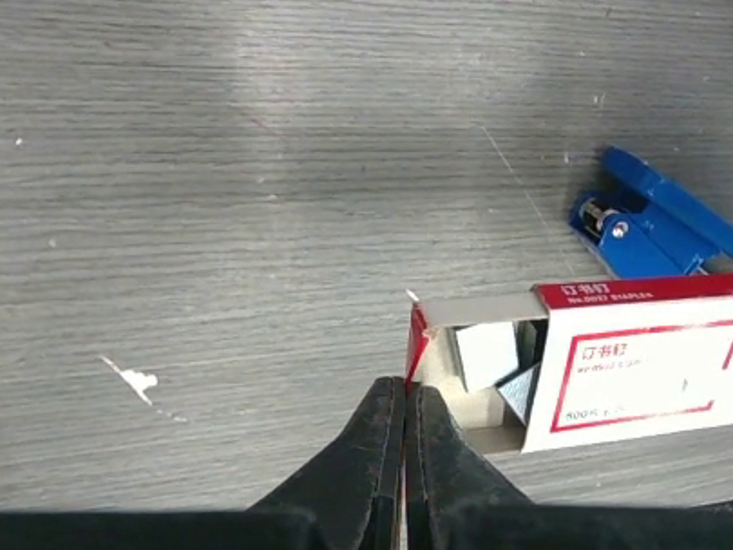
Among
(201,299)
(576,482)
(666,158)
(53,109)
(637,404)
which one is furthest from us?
(576,482)

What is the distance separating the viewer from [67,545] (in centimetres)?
3.4

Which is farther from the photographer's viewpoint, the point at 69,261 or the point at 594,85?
the point at 594,85

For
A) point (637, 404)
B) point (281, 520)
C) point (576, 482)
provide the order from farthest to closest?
point (576, 482) → point (637, 404) → point (281, 520)

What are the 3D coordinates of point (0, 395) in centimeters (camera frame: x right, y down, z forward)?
(-11.6, 3.8, 23.0)

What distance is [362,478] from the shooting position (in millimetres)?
90

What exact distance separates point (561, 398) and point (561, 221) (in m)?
0.125

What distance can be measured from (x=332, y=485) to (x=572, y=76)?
19.6 centimetres

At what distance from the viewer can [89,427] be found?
24.1 centimetres

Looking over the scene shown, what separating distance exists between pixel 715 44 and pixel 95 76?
0.209m

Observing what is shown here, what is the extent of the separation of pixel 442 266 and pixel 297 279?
52 millimetres

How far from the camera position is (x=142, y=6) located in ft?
0.664

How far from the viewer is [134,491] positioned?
0.833 feet

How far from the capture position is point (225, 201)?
0.227m

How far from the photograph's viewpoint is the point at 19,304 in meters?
0.221

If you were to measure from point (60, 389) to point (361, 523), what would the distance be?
190mm

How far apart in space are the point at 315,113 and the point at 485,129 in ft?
0.191

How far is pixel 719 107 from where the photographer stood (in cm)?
26.2

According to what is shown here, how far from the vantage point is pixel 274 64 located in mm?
216

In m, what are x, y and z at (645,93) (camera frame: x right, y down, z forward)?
(0.100, -0.065, 0.252)

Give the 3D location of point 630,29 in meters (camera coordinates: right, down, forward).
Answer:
(0.091, -0.084, 0.242)

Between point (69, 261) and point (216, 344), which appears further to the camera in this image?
point (216, 344)

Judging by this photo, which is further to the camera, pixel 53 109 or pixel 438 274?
pixel 438 274
